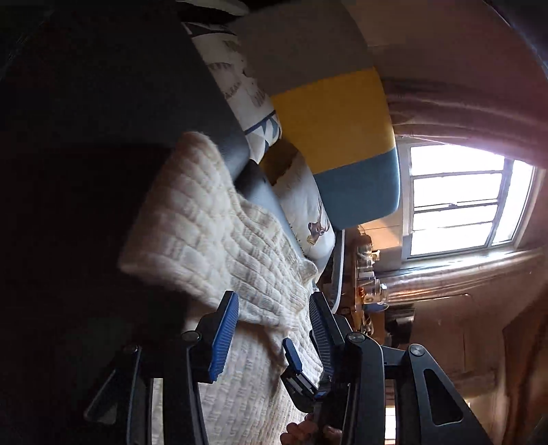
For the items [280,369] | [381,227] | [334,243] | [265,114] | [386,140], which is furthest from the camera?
[381,227]

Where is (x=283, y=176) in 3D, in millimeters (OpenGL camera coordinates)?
(37, 239, -759)

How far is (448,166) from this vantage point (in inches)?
38.73

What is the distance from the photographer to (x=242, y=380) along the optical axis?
0.211 meters

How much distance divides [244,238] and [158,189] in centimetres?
12.4

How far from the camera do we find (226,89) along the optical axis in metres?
0.428

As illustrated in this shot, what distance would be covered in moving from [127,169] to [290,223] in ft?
2.129

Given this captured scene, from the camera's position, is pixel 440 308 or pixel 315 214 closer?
pixel 315 214

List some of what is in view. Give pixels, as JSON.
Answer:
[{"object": "dark seat", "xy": [102, 102]}]

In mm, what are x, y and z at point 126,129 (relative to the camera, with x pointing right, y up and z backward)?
(-131, 99, -135)

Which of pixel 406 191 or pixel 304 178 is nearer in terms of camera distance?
pixel 304 178

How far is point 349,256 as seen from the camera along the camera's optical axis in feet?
5.129

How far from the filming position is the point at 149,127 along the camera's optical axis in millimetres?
158

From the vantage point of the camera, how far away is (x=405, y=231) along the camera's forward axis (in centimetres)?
144.3

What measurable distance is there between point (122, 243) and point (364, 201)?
104.6 centimetres

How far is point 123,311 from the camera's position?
0.418 ft

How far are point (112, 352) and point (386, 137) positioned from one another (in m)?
1.029

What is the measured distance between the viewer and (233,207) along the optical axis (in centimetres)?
23.3
